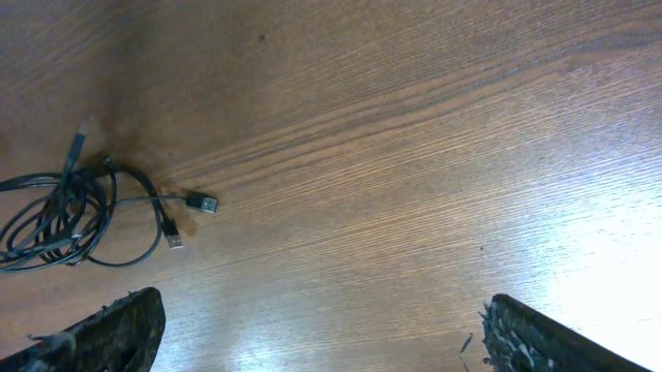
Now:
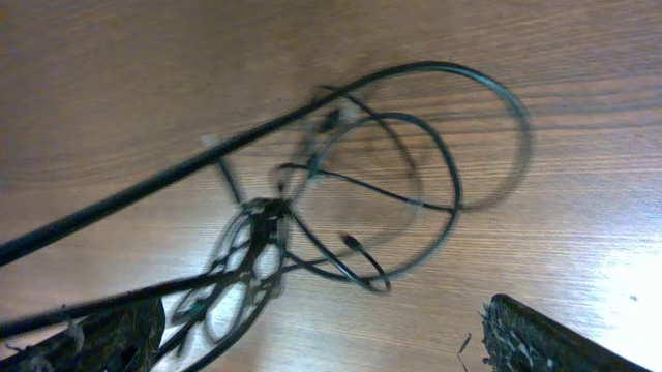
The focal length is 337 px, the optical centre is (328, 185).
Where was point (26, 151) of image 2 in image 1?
out of view
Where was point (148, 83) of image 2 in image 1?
[46, 164]
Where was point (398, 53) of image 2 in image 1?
[257, 96]
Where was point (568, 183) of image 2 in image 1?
[408, 170]
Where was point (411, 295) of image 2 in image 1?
[323, 298]
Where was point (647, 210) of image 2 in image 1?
[465, 177]
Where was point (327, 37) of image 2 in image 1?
[198, 94]
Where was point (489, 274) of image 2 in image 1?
[377, 260]
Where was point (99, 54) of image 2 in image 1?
out of view
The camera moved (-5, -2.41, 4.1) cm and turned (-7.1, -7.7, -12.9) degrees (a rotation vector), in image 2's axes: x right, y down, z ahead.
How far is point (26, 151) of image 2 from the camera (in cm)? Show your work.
Same point in image 1: out of view, so can't triangulate
Estimated depth ~ 47.0 cm
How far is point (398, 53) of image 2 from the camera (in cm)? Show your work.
Same point in image 1: (257, 96)
Lens distortion: small
Without the rotation = (257, 96) rotated by (7.1, 7.7, 12.9) degrees = (328, 42)
Disparity in x = 328 - 398 = -70 px
Pixels from centre = 328 - 328 = 0 px
Depth = (focal length * move right - pixels from centre * move ahead) / disparity = (337 * (-5) - 0 * 4.1) / (-70) = (-1685 - 0) / (-70) = -1685 / (-70) = 24.1 cm
